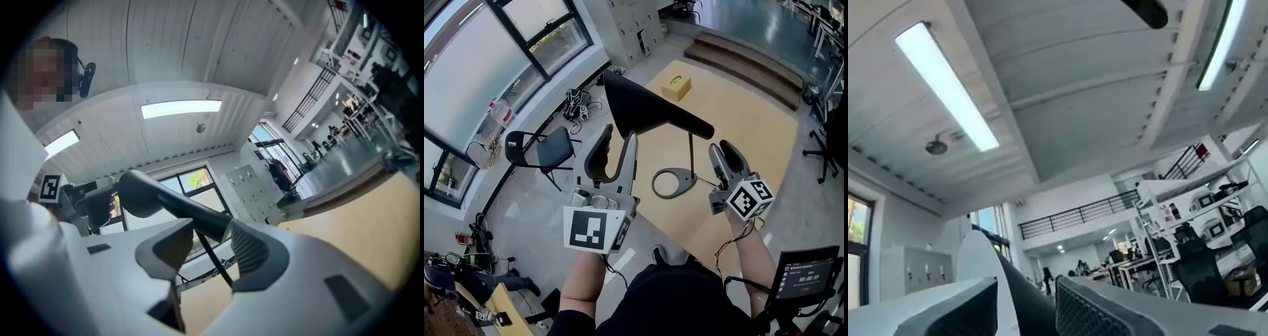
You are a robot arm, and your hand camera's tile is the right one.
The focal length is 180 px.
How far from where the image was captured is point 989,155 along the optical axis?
228.7 cm

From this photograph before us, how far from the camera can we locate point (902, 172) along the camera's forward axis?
6.338 feet

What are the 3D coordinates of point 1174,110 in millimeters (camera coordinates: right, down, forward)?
(1796, -903, 2637)

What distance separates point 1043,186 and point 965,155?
1.343 meters

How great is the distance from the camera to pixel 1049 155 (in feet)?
8.905

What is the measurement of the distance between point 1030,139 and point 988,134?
829 mm

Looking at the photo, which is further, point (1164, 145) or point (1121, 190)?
point (1121, 190)

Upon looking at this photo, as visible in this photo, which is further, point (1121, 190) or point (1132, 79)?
point (1121, 190)

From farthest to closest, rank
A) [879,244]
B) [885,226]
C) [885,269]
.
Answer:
[885,226] → [879,244] → [885,269]

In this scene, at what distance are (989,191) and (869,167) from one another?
1.820 meters

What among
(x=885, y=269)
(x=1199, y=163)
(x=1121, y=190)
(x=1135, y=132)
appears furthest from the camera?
(x=1199, y=163)

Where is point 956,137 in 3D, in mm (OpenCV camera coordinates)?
(-1116, -367, 1839)

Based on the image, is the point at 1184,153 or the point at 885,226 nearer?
the point at 885,226

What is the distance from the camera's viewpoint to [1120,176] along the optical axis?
18.358ft

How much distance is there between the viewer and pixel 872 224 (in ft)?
5.099

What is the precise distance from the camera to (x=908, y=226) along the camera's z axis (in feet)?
6.546

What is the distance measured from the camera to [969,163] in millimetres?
2277

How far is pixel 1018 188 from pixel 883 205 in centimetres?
198.0

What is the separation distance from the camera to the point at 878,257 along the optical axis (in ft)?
4.340

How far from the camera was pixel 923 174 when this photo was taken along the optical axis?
6.993 feet

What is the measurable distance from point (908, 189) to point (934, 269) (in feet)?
4.141

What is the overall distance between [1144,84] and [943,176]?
2891 mm

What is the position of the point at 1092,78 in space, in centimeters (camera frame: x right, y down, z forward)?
(34.1, -86.4, 171.3)
